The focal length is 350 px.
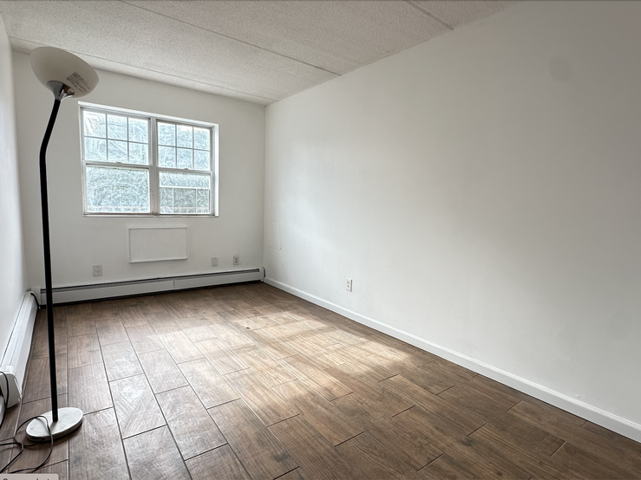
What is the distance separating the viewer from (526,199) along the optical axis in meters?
2.23

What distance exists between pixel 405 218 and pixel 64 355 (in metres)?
2.81

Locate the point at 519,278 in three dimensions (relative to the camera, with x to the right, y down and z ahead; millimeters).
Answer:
(1262, 246, 2288)

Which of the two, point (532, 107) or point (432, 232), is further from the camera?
point (432, 232)

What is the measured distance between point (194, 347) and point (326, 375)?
1.08 meters

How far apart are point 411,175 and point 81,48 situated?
10.3 ft

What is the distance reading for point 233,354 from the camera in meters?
2.63

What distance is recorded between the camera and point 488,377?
245 cm

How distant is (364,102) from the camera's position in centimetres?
329

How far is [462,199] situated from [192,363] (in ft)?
7.41

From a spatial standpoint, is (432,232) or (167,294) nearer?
(432,232)

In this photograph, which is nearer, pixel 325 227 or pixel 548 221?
pixel 548 221

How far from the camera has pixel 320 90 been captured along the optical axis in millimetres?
3823

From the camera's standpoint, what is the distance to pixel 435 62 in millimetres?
2680

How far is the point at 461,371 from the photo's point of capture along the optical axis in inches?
99.7

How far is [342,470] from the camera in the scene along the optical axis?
5.02ft

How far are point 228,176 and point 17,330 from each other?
286 centimetres

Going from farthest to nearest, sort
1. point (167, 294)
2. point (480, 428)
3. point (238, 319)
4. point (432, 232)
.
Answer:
point (167, 294) → point (238, 319) → point (432, 232) → point (480, 428)

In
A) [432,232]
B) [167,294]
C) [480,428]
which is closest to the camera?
[480,428]

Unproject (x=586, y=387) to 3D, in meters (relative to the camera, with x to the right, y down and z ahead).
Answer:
(1.50, 0.83, 2.04)

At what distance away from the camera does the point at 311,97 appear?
3.95 meters

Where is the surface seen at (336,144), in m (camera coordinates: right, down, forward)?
(0.16, -0.99, 3.63)

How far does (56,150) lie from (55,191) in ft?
1.38
